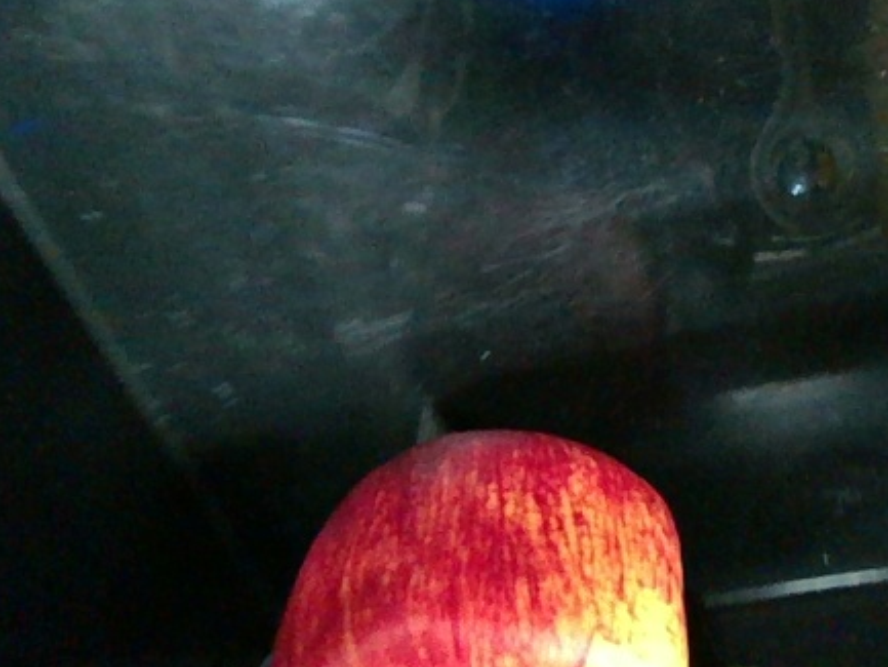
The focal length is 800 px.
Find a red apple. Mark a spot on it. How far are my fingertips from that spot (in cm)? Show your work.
Where the fingertips would meet: pixel (506, 625), depth ≈ 16.4 cm
Red apple: pixel (478, 571), depth ≈ 11.7 cm
Forward = object depth - fingertip depth = 11.7 - 16.4 = -4.7 cm
Right of the fingertips ≈ -0.1 cm
Down from the fingertips ≈ -2.6 cm
Distance = √(forward² + right² + down²) = √((-4.7)² + (-0.1)² + (-2.6)²) = 5.4 cm
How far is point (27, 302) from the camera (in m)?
0.15
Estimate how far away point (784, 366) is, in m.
0.17
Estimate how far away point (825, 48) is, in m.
0.13
